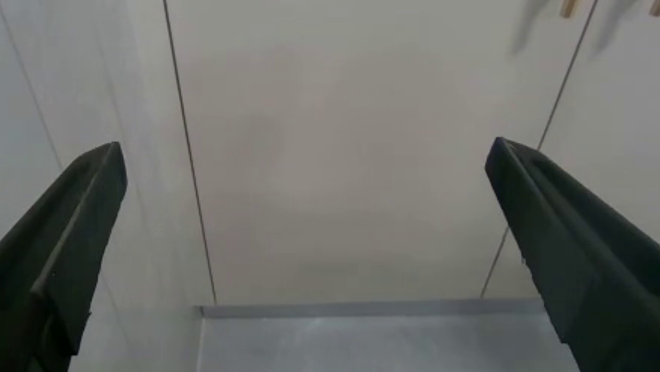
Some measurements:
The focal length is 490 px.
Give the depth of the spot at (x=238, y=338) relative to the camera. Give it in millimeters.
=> 756 mm
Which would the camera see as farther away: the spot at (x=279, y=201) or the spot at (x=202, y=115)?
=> the spot at (x=279, y=201)
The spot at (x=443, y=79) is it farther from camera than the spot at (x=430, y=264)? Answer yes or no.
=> no
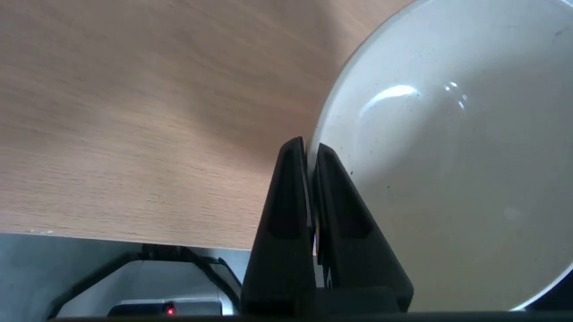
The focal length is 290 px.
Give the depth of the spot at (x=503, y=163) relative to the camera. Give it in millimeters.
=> 177 mm
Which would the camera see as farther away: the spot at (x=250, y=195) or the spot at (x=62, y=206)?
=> the spot at (x=250, y=195)
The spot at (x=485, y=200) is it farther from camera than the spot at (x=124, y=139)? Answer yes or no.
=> yes
